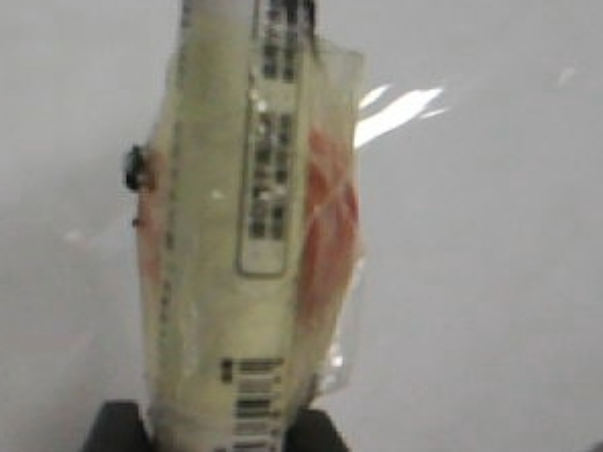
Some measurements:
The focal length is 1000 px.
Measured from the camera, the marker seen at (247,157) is 9.7cm away.
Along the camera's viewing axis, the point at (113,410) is 11.0cm out.
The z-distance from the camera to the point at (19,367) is 17.1cm.
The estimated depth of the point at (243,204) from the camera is 9.8cm.
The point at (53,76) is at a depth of 16.9cm.
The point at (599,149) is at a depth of 25.5cm.
